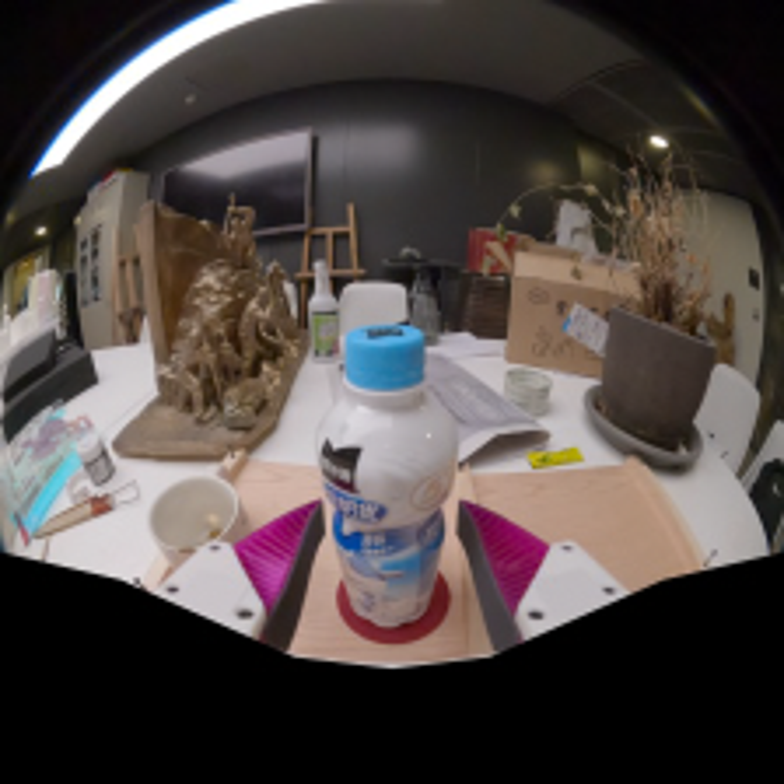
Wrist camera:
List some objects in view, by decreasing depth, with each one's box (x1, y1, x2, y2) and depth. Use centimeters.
white bottle: [308, 259, 340, 360]; 64.8 cm
cardboard box: [504, 252, 637, 378]; 61.6 cm
bronze sculpture: [116, 196, 308, 458]; 40.7 cm
yellow label: [528, 448, 584, 469]; 36.4 cm
wooden tray: [234, 458, 700, 665]; 25.8 cm
white cup: [150, 476, 248, 567]; 22.1 cm
red round coaster: [336, 574, 452, 644]; 18.9 cm
white bottle: [315, 326, 458, 626]; 9.9 cm

